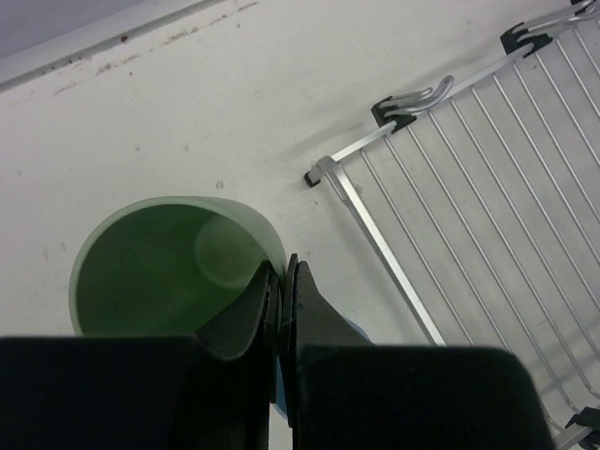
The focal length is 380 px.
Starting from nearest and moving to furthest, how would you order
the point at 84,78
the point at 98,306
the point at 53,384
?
1. the point at 53,384
2. the point at 98,306
3. the point at 84,78

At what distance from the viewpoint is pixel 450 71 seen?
0.380 m

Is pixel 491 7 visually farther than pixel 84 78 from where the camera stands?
Yes

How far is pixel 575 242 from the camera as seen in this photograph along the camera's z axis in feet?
1.263

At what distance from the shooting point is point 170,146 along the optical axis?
1.161ft

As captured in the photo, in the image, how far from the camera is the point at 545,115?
0.386m

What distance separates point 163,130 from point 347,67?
18.8 cm

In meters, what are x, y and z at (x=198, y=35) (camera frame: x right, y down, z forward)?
(-0.097, -0.181, 0.360)

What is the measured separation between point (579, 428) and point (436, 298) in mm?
150

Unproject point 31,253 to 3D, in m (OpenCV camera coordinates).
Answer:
(-0.242, 0.026, 0.340)

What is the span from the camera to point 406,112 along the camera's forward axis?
25.0 centimetres

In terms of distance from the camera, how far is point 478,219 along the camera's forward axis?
37.7 cm

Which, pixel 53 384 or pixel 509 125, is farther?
pixel 509 125

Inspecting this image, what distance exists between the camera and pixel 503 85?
1.259 ft

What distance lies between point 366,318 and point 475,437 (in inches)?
13.57

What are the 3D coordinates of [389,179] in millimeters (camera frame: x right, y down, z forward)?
(88, -44, 371)

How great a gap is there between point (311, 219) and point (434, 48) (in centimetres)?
21.5

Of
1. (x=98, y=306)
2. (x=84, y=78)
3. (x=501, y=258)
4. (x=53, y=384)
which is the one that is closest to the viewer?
(x=53, y=384)

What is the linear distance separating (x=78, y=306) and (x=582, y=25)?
20.40 inches

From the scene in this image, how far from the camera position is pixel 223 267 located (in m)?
0.197

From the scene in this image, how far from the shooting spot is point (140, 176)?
35.0 cm

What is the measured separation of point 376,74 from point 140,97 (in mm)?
229

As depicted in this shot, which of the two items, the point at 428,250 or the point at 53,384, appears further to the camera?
the point at 428,250
